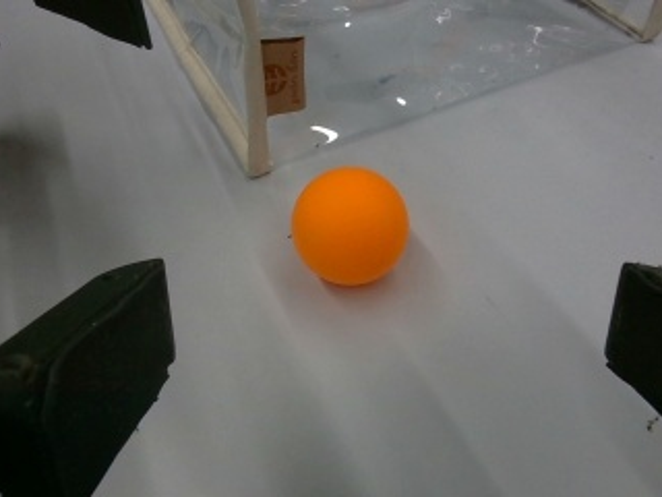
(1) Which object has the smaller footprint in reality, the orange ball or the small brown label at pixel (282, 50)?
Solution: the small brown label
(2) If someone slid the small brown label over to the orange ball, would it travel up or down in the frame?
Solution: down
